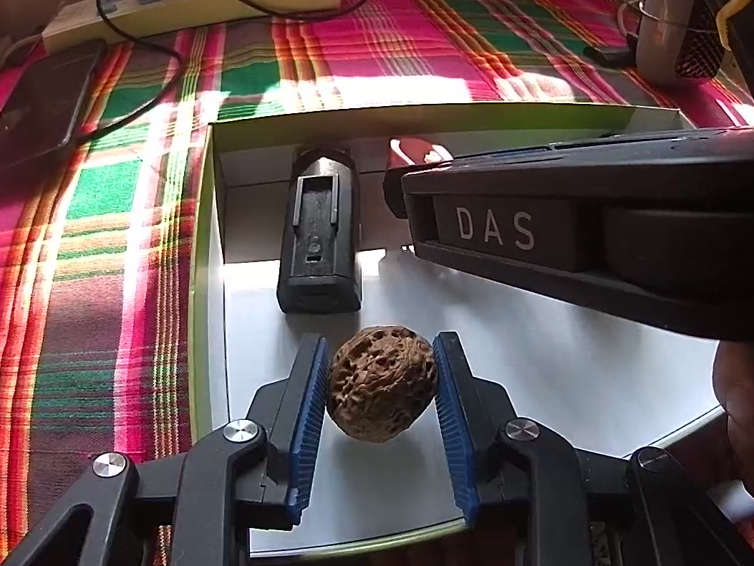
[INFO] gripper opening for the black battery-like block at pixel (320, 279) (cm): 2.6
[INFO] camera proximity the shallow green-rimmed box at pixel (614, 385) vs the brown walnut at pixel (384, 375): brown walnut
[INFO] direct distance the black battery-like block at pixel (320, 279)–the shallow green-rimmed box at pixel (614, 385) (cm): 11.1
